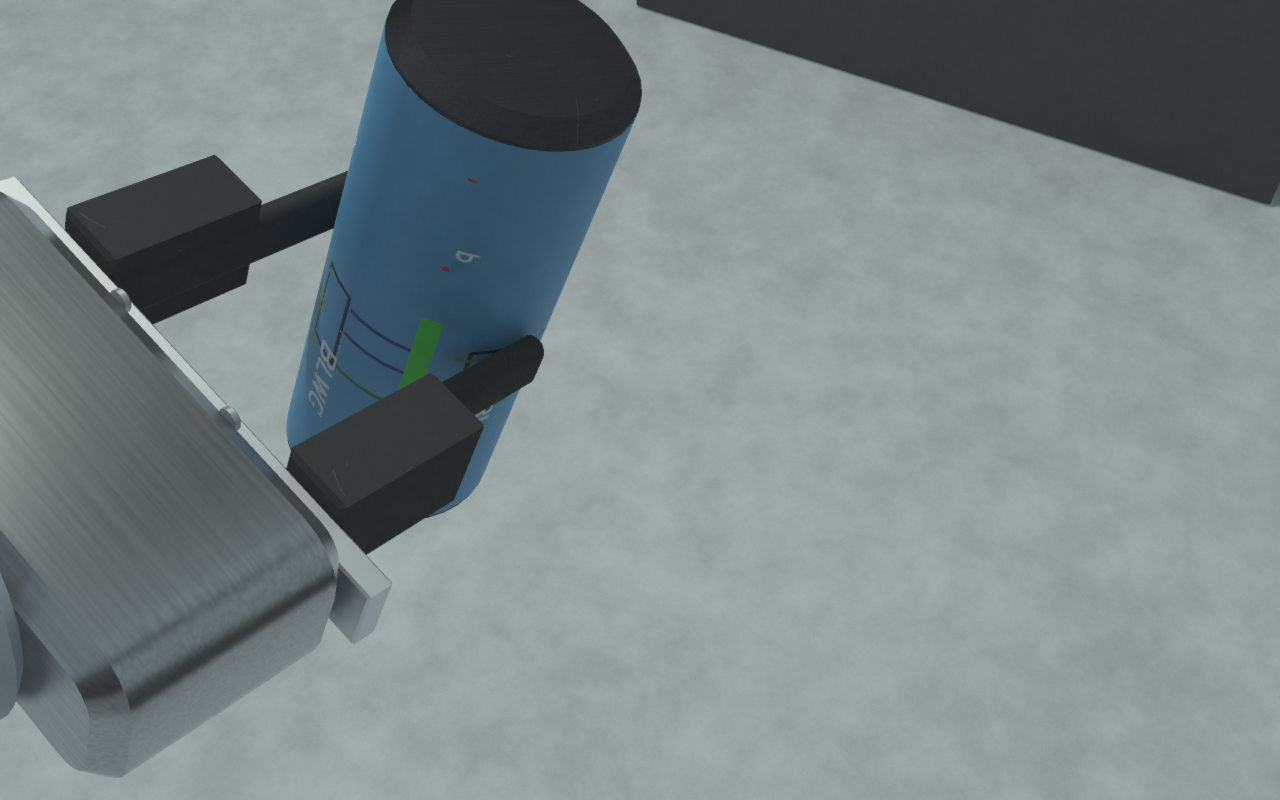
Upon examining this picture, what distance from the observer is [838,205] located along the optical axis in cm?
150.5

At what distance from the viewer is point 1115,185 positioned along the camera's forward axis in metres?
1.53

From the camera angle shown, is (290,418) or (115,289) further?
(290,418)

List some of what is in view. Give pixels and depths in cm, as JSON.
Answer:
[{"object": "can", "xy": [463, 200], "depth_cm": 28.2}]

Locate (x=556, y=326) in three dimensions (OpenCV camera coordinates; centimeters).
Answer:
(-8.0, -7.1, 138.6)

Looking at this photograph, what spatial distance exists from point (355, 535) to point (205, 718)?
0.04 m

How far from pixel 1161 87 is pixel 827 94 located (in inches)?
14.07

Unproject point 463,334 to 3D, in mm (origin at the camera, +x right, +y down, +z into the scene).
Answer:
(-38, -14, 311)

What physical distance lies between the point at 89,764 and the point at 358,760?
878 millimetres

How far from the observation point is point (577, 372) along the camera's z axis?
4.419 feet

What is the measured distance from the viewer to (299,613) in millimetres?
254

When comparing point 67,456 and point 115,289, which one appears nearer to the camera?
point 67,456

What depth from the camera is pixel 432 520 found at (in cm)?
123.3

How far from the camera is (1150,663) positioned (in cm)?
114.7

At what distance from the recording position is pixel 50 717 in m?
0.24

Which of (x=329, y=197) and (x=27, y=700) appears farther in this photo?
(x=329, y=197)

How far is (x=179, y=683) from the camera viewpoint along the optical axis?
9.31 inches

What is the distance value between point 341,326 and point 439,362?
2.4 cm
